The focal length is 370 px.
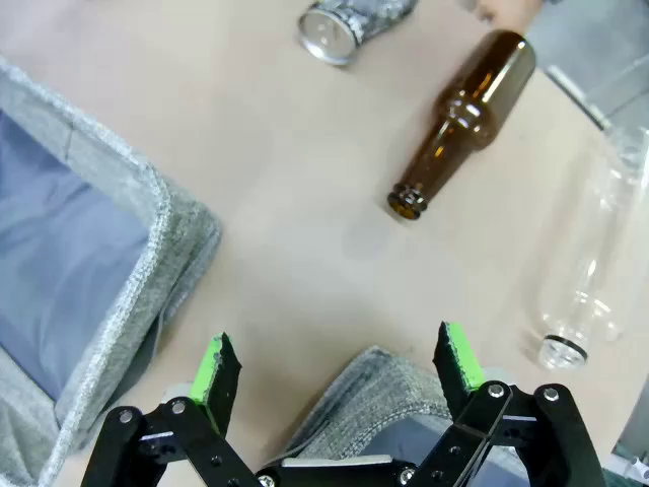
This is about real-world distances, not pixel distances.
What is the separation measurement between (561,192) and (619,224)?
9.2 cm

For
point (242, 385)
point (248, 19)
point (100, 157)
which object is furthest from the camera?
point (248, 19)

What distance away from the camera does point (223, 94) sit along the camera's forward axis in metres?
0.25

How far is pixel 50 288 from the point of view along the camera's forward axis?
0.22 m

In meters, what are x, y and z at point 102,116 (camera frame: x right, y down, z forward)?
(-0.175, -0.106, 0.241)

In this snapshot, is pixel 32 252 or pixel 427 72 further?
pixel 427 72

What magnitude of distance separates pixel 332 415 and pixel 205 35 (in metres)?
0.30

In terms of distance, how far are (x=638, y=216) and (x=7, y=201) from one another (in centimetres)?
60.6

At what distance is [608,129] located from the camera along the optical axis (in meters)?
0.31

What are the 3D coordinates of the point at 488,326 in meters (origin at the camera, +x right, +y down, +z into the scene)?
(0.125, 0.058, 0.261)

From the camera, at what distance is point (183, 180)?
0.24 meters

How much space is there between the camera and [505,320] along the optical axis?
26.3 cm

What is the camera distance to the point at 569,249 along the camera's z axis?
279 mm

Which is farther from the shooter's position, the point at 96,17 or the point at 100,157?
the point at 96,17

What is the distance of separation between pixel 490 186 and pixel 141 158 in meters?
0.25

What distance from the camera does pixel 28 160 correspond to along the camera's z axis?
0.730ft

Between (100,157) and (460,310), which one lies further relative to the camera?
(460,310)

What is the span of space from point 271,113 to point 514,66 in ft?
0.62

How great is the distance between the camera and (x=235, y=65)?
0.26 meters

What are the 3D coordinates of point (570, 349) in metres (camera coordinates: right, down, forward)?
(0.203, 0.081, 0.251)

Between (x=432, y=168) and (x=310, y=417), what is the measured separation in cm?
18.5

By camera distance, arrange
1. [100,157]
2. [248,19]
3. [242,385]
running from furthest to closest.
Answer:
[248,19], [242,385], [100,157]

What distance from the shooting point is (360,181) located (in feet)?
0.85
